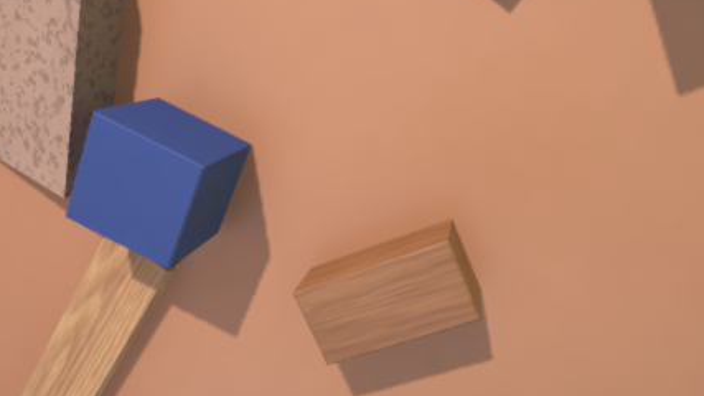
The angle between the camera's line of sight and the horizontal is 70°.
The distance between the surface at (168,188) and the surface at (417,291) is 4 inches.
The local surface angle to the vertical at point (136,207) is 90°.
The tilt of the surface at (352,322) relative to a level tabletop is 0°.
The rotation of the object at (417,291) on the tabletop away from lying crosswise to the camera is 24°.
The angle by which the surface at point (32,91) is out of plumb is 69°.
